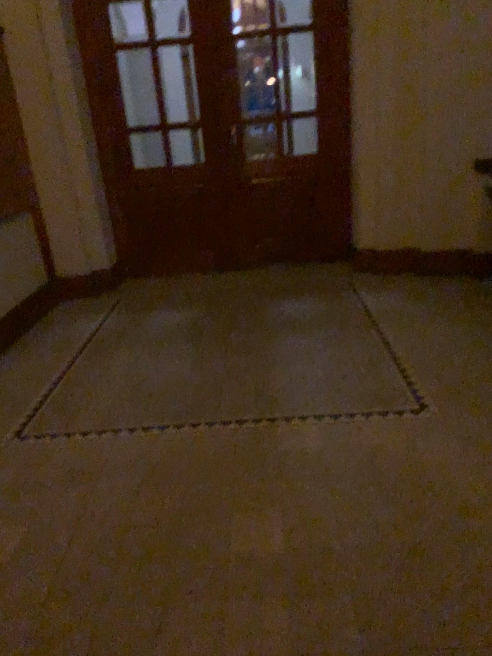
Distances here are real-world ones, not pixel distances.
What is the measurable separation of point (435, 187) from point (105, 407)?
3.23 meters

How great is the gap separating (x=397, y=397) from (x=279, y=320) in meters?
1.40

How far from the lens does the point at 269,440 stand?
2578 mm

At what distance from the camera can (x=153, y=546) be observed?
1982 mm

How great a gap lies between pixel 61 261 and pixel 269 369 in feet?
8.29

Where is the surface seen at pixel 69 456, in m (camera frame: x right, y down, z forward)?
(-0.84, 0.65, 2.59)

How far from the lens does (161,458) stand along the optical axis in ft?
8.23

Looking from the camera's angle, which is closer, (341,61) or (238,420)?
(238,420)

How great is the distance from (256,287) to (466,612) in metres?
3.56

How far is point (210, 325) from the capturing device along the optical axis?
4.10 m

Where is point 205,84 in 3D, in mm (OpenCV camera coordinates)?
(-359, -2130, 4891)

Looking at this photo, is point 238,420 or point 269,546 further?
point 238,420

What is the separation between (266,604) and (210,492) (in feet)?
2.02

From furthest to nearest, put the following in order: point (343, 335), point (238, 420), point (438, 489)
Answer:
1. point (343, 335)
2. point (238, 420)
3. point (438, 489)

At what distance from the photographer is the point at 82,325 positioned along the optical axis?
4.38m

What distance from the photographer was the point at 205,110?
498 cm

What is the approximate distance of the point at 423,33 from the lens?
418cm

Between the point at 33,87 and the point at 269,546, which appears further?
the point at 33,87

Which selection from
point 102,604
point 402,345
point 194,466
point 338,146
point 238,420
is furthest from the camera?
point 338,146

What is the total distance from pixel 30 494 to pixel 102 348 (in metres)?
1.62

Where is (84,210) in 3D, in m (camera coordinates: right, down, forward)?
(-1.46, -1.01, 4.94)

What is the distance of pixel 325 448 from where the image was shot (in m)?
2.48

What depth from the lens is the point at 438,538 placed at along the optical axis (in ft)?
6.24
